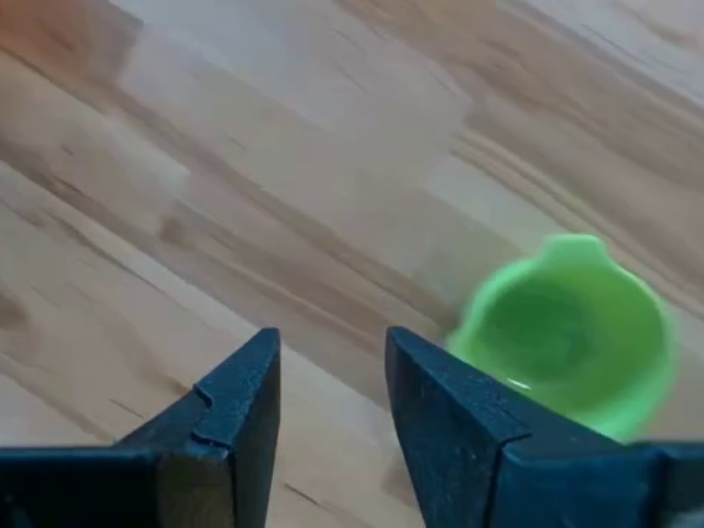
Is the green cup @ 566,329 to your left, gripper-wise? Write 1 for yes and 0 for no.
0
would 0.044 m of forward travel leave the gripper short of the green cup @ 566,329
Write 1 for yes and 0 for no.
1
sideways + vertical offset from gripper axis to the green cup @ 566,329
0.097 m to the right, then 0.034 m down
